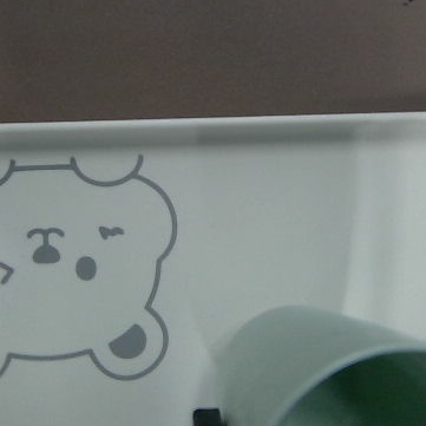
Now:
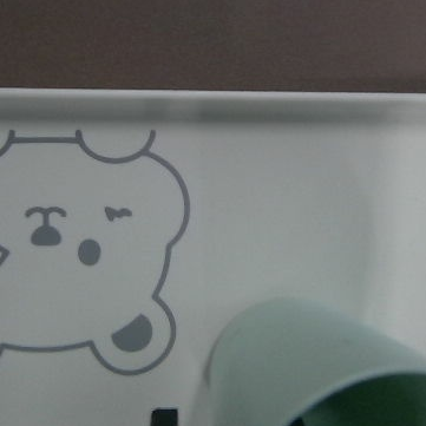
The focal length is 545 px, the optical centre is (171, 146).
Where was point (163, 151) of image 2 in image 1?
[151, 174]
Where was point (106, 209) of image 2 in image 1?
[100, 228]
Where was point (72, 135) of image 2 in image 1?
[67, 162]
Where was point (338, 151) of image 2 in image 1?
[314, 168]
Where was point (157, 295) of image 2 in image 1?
[149, 306]
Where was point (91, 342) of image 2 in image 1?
[90, 351]
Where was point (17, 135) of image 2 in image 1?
[17, 164]
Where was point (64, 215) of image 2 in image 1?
[62, 235]
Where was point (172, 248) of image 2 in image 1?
[162, 262]
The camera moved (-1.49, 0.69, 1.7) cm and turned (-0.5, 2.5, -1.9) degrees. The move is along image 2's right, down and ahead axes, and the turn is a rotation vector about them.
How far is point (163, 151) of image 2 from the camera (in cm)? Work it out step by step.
In image 1: (151, 174)
Lens distortion: small
Corrected for the turn = (151, 174) rotated by (0.5, -2.5, 1.9) degrees = (126, 168)
Disparity in x = 126 - 163 = -37 px
Pixels from centre = 126 - 171 = -45 px
Depth = (focal length × move right - pixels from centre × move ahead) / disparity = (545 × (-1.49) - (-45) × 1.7) / (-37) = (-812.05 - (-76.5)) / (-37) = -735.55 / (-37) = 19.9 cm
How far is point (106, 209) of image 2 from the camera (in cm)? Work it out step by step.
In image 1: (100, 228)
Lens distortion: small
Corrected for the turn = (100, 228) rotated by (0.5, -2.5, 1.9) degrees = (73, 221)
Disparity in x = 73 - 106 = -33 px
Pixels from centre = 73 - 171 = -98 px
Depth = (focal length × move right - pixels from centre × move ahead) / disparity = (545 × (-1.49) - (-98) × 1.7) / (-33) = (-812.05 - (-166.6)) / (-33) = -645.45 / (-33) = 19.6 cm
